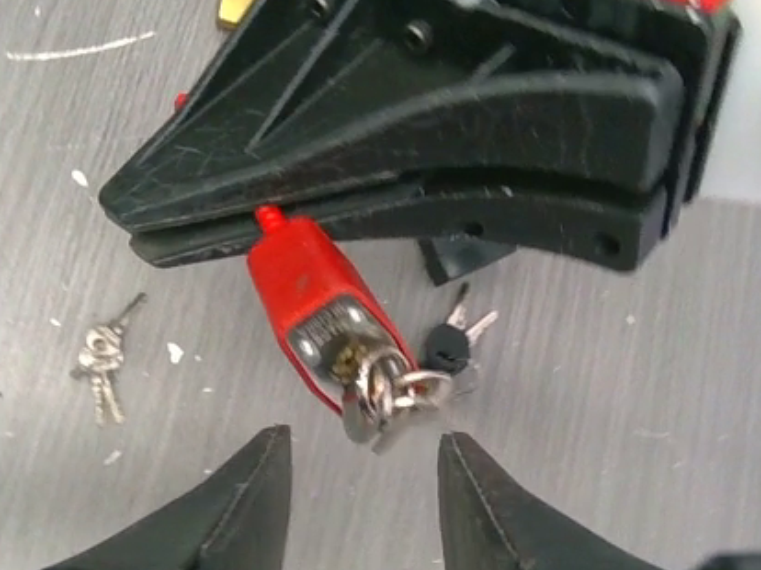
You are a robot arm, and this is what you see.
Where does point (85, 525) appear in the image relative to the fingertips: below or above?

Below

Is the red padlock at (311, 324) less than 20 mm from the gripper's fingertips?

No

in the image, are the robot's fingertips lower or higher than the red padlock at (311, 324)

Lower

